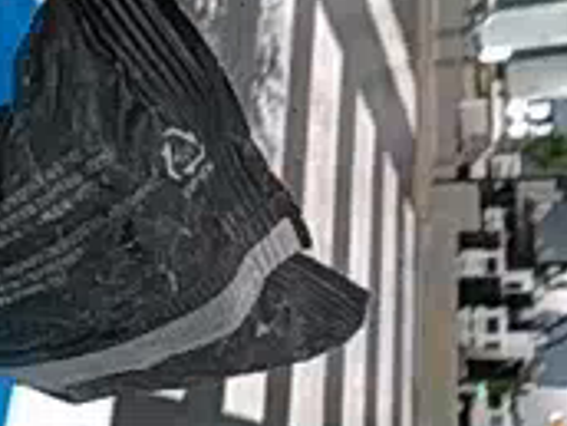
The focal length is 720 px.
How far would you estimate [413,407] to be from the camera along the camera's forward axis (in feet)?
21.021

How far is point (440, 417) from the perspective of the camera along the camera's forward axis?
7039mm

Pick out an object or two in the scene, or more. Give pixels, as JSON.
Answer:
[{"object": "packet", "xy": [113, 209]}]

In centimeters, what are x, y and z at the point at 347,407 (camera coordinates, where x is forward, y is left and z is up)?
(417.6, -36.5, -113.4)

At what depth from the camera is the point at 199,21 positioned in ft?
7.891

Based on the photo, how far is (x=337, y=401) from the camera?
3.968 meters

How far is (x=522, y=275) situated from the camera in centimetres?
982.3

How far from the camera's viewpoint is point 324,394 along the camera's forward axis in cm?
373.4

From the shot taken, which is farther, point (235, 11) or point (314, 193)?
point (314, 193)

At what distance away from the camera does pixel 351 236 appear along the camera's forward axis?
436.7 cm

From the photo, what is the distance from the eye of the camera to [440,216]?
7.121 meters

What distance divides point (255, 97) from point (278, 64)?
0.376m

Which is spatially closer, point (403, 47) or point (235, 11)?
point (235, 11)

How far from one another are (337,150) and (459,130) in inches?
164.87

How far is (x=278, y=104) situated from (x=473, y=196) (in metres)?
4.329

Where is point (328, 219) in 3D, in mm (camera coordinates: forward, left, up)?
(3880, -227, -39)

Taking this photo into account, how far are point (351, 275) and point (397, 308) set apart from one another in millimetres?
1560
